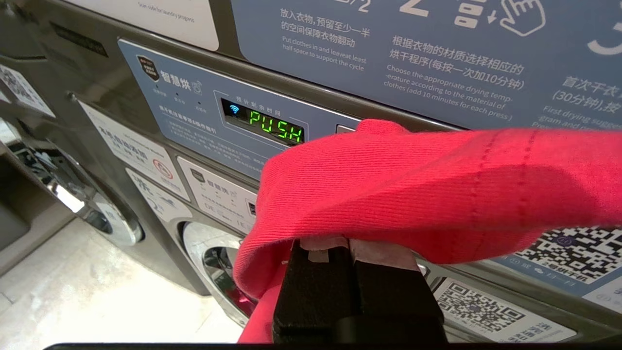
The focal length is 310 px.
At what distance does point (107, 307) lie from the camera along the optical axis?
1189mm

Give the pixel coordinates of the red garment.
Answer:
[427, 190]

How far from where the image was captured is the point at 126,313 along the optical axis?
3.854 ft

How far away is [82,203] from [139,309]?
0.480 meters

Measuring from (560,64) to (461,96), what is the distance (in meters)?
0.038

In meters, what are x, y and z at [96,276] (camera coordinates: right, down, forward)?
(-0.863, 0.406, 1.265)

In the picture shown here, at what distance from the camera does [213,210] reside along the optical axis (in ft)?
1.333

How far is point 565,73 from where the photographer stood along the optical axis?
0.404ft

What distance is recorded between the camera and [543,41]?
119 mm

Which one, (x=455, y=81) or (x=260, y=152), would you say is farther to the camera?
(x=260, y=152)

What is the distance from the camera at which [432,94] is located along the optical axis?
15.3 centimetres

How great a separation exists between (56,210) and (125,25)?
1.590m

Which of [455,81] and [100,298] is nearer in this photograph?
[455,81]

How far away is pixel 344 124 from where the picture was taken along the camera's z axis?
0.191 meters

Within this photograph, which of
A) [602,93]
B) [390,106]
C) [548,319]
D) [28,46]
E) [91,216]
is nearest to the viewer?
[602,93]

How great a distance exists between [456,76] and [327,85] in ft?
0.219

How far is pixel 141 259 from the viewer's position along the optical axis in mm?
1199

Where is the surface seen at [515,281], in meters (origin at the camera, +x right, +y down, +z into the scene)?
(0.153, 0.079, 0.234)
